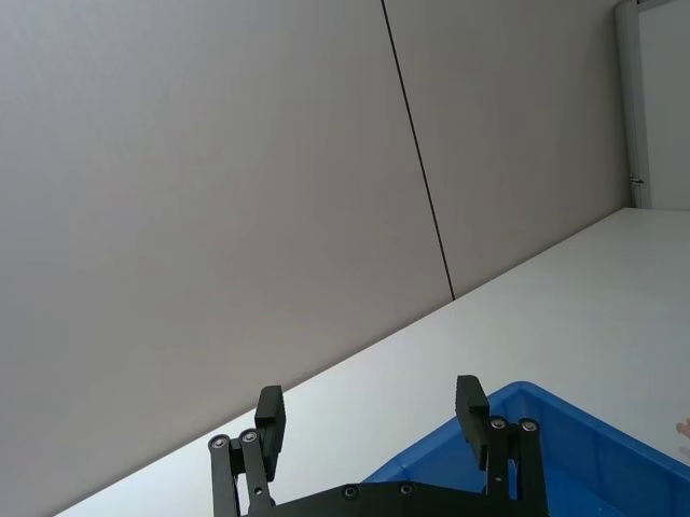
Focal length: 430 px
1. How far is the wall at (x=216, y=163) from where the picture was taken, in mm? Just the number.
478
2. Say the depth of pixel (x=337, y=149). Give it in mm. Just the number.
540
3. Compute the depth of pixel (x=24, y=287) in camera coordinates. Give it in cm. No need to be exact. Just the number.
41
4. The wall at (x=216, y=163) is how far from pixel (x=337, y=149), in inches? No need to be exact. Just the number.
6
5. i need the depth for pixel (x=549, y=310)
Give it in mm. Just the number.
557
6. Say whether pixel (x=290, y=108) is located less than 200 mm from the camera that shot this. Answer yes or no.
no
